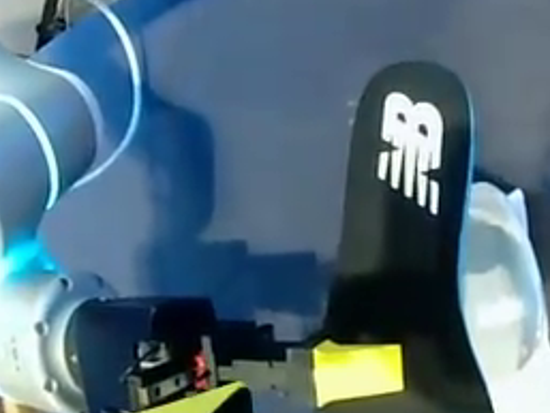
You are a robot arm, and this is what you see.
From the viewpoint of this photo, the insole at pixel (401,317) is 19.1 centimetres away.
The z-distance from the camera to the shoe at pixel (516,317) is 32.1 centimetres.
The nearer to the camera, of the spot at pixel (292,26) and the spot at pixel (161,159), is the spot at pixel (292,26).
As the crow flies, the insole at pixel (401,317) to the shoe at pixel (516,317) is 19.3 centimetres.
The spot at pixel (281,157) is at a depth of 50.0 centimetres.
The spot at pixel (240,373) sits 20.4 centimetres from the camera.
